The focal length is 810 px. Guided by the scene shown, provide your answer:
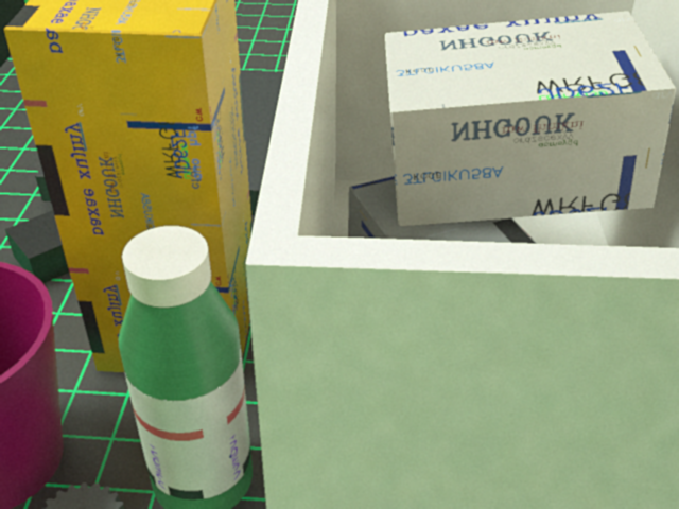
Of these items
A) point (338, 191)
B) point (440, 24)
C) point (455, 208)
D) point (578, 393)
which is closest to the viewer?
point (578, 393)

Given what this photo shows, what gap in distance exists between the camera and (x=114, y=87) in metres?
0.316

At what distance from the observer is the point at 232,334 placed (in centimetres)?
31.2

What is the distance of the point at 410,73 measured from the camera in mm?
379

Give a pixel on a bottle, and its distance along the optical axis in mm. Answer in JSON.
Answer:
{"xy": [185, 372], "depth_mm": 299}

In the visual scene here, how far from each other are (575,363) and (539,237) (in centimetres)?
26.8

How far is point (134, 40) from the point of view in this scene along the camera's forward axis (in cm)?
30.3

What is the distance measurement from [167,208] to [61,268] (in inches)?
6.25

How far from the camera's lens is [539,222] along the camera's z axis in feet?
1.715

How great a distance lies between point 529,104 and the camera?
35.2cm

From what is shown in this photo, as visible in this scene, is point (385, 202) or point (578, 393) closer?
point (578, 393)

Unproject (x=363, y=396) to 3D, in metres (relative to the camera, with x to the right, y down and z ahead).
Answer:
(0.008, 0.046, 0.265)

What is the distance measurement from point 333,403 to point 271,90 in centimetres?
39.2

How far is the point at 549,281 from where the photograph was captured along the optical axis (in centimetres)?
23.1

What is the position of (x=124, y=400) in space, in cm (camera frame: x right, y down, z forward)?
(-10.9, 7.4, 41.0)

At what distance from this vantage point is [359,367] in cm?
25.7

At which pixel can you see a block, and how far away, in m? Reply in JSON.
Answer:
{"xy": [38, 247], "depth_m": 0.469}

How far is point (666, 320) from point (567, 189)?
152 mm

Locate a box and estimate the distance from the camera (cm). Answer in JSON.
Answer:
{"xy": [137, 140], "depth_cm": 33.1}

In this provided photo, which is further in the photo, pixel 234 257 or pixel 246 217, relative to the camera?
pixel 246 217
